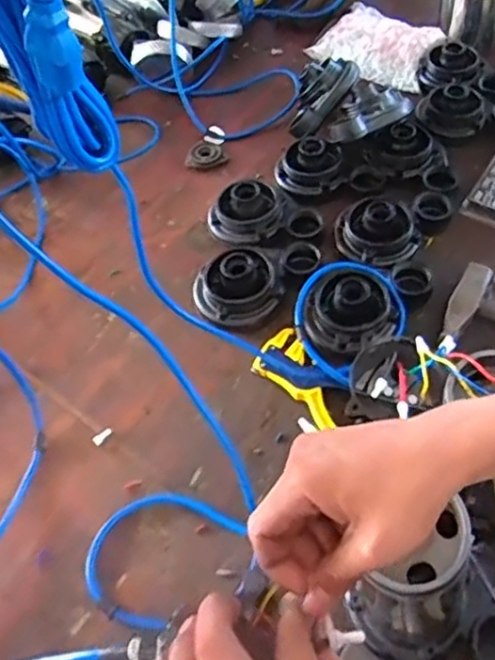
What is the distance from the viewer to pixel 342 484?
1.175 feet

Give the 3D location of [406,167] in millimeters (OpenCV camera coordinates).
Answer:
(240, -247, 900)

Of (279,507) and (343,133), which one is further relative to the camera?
(343,133)

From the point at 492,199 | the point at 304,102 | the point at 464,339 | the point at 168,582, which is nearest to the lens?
the point at 168,582

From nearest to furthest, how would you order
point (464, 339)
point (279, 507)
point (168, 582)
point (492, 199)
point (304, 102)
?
point (279, 507)
point (168, 582)
point (464, 339)
point (492, 199)
point (304, 102)

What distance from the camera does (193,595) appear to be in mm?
683

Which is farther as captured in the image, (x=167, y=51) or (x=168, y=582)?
(x=167, y=51)

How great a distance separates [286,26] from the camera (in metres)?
1.238

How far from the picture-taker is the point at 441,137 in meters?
0.972

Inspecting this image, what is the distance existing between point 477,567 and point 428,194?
0.477m

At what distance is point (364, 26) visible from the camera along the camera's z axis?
3.633 feet

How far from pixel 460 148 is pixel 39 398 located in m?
0.726

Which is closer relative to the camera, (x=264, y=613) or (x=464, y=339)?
(x=264, y=613)

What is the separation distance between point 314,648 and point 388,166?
2.234 ft

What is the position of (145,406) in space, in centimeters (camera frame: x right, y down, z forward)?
(-11.8, 8.3, 79.6)

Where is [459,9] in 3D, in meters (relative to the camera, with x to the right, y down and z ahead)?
(0.389, -0.586, 1.032)

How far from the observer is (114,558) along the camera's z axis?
70.0 cm

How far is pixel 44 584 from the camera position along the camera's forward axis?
0.708m

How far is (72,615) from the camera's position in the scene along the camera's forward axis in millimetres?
686

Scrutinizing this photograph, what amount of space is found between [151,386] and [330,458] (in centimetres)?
48.1

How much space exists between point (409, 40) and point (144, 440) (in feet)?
2.726

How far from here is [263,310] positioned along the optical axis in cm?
81.0

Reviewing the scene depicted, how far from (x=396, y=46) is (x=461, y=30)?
0.426 ft
